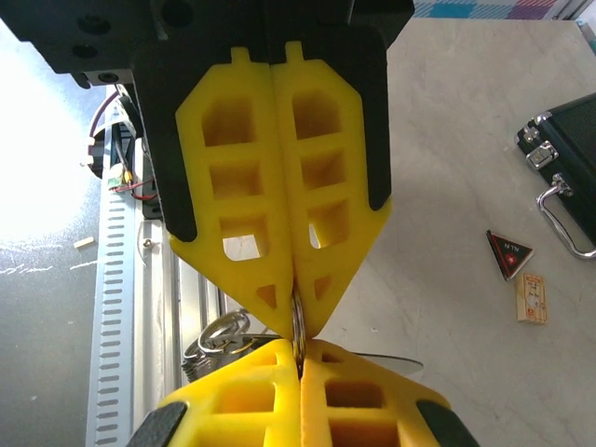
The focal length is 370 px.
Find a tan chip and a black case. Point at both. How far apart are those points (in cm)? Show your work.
Tan chip: at (531, 298), depth ≈ 44.3 cm
Black case: at (570, 172), depth ≈ 48.6 cm
Gap across the image ≈ 17.9 cm
Depth gap = 48.6 - 44.3 = 4.3 cm
Total distance = sqrt(gap across the image^2 + depth gap^2) = sqrt(17.9^2 + 4.3^2) = 18.4 cm
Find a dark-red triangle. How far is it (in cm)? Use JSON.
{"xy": [508, 253], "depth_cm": 47.1}
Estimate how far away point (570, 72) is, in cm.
64.4
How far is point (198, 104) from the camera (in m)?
0.069
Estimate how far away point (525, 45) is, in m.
0.657
